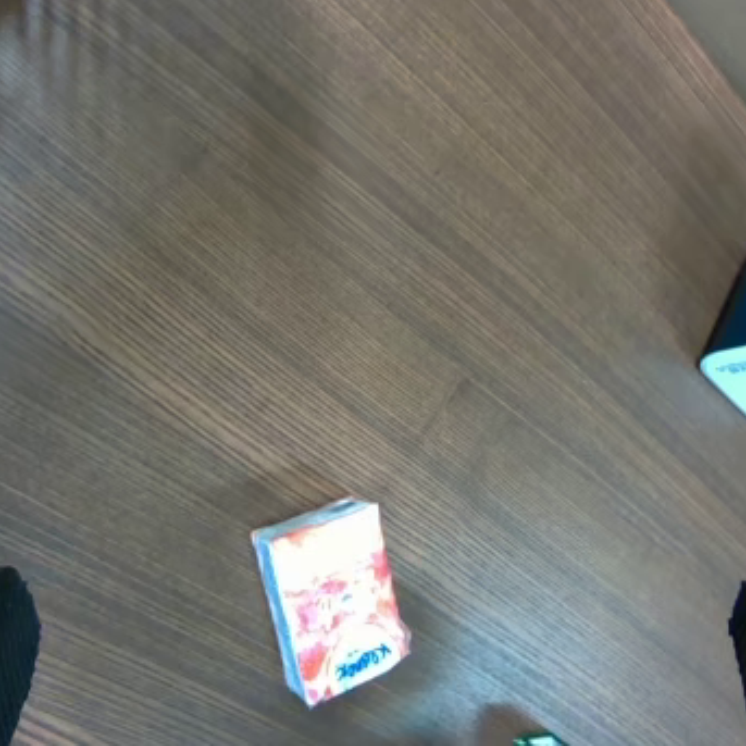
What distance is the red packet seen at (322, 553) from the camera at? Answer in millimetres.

293

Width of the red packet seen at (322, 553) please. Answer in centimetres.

5.2

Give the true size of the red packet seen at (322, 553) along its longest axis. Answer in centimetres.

7.5

